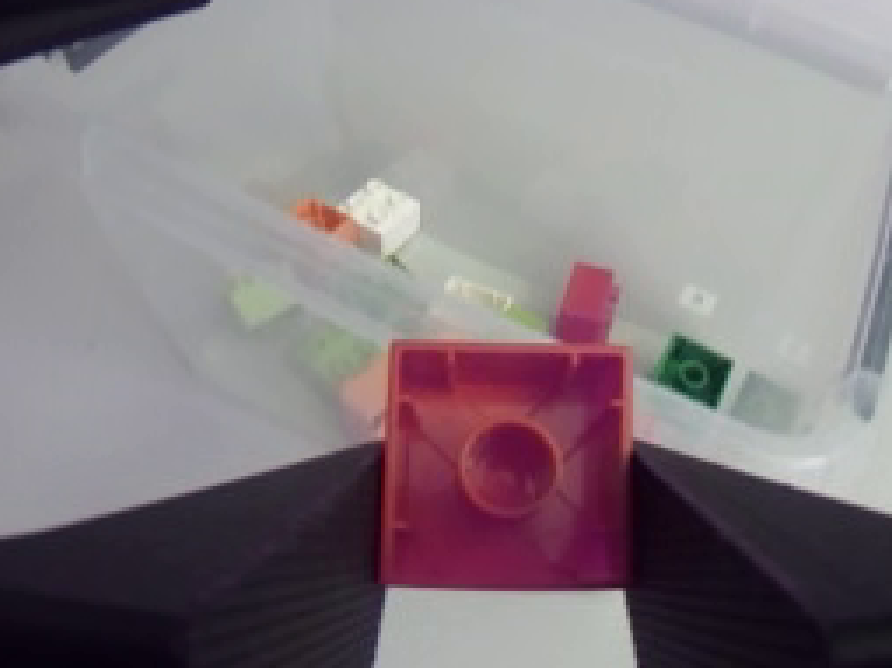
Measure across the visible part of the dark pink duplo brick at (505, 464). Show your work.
True size ≈ 3.1 cm
Edge pixels: (505, 344), (505, 589)
Size in pixels = 589 - 344 = 245 px
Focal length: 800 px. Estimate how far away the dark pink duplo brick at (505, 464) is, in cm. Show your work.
Distance = focal length * true size / size in pixels = 800 * 3.1 / 245 = 10.1 cm
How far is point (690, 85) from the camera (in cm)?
30.1
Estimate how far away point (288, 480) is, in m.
0.08
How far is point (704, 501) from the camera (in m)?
0.07
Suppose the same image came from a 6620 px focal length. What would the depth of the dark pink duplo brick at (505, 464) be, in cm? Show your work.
Distance = focal length * true size / size in pixels = 6620 * 3.1 / 245 = 83.8 cm
